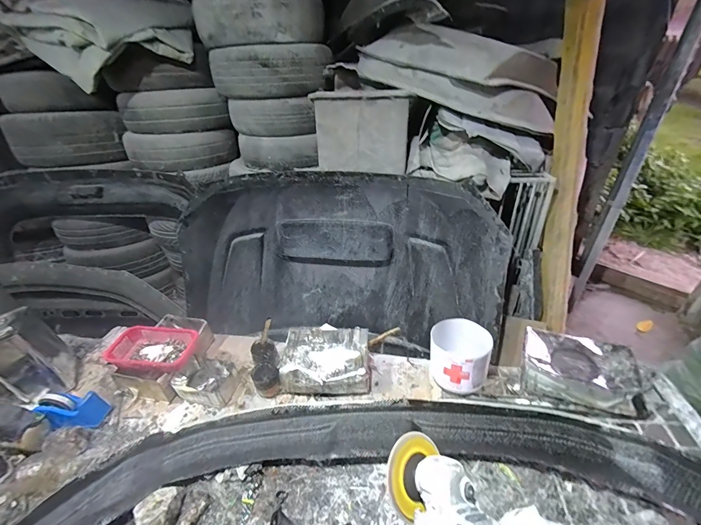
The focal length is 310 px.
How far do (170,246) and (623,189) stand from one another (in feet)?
9.306

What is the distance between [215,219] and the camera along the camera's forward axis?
1705 millimetres

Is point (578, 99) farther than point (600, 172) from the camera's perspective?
No

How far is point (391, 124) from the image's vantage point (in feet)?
4.451

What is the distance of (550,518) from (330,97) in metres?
1.492

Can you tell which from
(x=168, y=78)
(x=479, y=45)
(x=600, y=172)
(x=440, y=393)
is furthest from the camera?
(x=600, y=172)

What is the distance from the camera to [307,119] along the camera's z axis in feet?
5.371

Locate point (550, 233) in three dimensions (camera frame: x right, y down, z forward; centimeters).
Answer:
(100.4, -14.8, 156.2)

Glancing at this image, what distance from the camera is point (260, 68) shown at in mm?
1399

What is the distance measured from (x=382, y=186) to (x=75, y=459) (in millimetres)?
1396

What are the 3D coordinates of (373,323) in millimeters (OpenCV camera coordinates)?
(130, 340, 1730)

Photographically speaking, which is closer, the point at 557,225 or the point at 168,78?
the point at 557,225

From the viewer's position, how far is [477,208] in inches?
54.07

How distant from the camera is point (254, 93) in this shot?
1.468 meters

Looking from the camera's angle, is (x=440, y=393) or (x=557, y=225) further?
(x=557, y=225)

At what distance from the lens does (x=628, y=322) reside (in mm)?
2031

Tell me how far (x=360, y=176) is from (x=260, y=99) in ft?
1.997

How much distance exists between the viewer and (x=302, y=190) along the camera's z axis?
1.572m

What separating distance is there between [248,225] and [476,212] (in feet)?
3.857

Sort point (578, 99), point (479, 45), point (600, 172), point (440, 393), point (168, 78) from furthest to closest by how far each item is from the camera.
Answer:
point (600, 172) > point (168, 78) > point (578, 99) > point (479, 45) > point (440, 393)

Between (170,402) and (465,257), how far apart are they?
1319 mm

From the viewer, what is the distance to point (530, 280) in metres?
1.600

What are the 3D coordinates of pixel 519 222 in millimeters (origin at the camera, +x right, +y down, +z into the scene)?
(858, -201, 1587)
